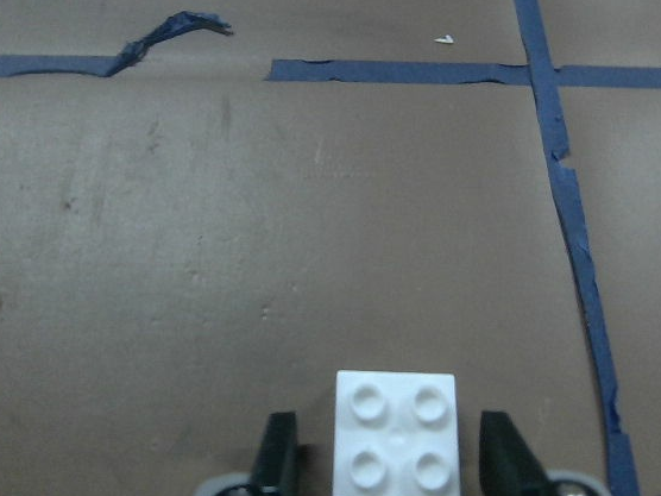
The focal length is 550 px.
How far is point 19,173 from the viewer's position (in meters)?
0.191

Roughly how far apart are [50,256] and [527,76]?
182 mm

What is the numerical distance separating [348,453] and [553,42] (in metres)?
0.178

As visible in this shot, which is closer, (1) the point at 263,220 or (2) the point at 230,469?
(2) the point at 230,469

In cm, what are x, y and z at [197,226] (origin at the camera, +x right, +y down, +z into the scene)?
(-4.4, -0.7, 18.5)

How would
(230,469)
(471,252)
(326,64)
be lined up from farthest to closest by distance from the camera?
(326,64) > (471,252) > (230,469)

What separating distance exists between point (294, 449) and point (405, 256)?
72 millimetres

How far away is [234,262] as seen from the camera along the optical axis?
180 mm

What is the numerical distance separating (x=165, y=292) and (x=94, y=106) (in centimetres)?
7.8

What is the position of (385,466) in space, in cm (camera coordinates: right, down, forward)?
(1.4, 5.5, 13.8)

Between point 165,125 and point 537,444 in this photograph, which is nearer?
point 537,444

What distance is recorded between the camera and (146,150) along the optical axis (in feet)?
0.641

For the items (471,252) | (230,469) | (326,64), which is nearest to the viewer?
(230,469)

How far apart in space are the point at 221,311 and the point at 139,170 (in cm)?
5.9

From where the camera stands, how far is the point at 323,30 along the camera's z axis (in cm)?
21.8

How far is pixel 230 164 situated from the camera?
0.194 metres

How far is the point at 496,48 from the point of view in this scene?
0.217 metres

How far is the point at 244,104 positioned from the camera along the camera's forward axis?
0.204 meters

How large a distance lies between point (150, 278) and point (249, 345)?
39 mm

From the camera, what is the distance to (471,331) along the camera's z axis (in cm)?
17.3

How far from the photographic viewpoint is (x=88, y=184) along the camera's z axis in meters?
0.190

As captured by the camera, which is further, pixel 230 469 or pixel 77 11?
pixel 77 11

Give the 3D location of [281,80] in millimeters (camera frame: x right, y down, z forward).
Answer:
(-18, -63, 208)
